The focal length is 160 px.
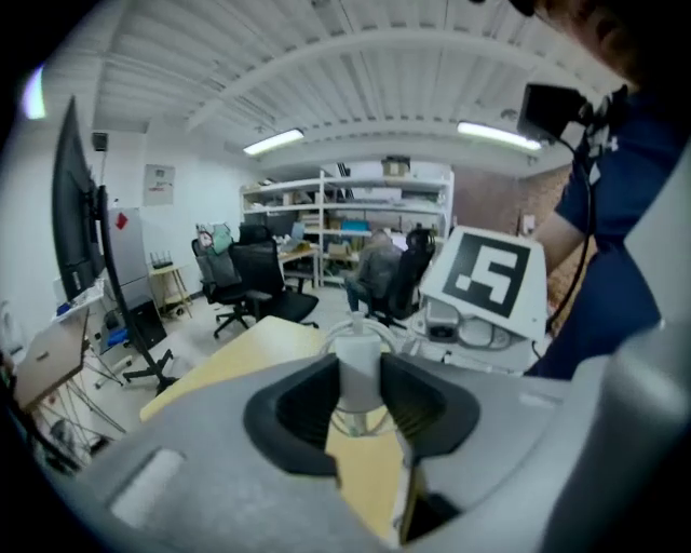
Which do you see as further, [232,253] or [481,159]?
[481,159]

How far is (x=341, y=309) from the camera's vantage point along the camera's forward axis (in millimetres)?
2156

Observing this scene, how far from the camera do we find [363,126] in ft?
6.713

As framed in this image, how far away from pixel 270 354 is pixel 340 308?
1741 millimetres

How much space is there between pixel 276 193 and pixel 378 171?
2.847m

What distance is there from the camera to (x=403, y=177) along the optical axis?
2051 millimetres

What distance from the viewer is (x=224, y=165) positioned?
2.233 metres

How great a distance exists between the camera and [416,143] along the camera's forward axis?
2.161 metres

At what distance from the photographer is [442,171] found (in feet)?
11.533

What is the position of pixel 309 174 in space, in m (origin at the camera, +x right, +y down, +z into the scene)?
(-1.085, -2.511, 3.629)

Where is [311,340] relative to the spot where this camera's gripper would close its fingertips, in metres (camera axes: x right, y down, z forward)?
(-0.155, 0.184, 0.438)

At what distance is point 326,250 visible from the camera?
273.0 cm

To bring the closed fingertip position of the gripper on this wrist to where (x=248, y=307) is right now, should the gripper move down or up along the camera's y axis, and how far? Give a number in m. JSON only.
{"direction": "down", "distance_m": 0.231}

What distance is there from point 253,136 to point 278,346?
3.632 meters

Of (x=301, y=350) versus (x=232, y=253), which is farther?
(x=232, y=253)

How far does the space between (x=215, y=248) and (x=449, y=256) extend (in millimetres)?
1947

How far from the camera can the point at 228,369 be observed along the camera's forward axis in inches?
14.75

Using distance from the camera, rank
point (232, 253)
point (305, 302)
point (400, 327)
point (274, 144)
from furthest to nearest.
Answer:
point (274, 144), point (400, 327), point (305, 302), point (232, 253)

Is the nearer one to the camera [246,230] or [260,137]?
[246,230]

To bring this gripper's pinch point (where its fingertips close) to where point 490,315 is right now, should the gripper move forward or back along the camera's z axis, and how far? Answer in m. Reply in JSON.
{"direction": "back", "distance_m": 0.025}

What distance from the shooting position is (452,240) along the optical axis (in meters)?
0.118

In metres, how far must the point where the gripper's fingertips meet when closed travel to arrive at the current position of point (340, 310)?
2.066

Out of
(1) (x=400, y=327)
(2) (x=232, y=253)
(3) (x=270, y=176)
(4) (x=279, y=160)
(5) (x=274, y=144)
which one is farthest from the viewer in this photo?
(3) (x=270, y=176)

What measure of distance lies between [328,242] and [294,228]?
2.249 ft

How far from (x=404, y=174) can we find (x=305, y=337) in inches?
97.28

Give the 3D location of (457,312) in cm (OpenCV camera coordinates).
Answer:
(7.3, 2.7, 10.1)

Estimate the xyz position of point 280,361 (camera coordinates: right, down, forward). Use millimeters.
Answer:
(-224, 269, 444)
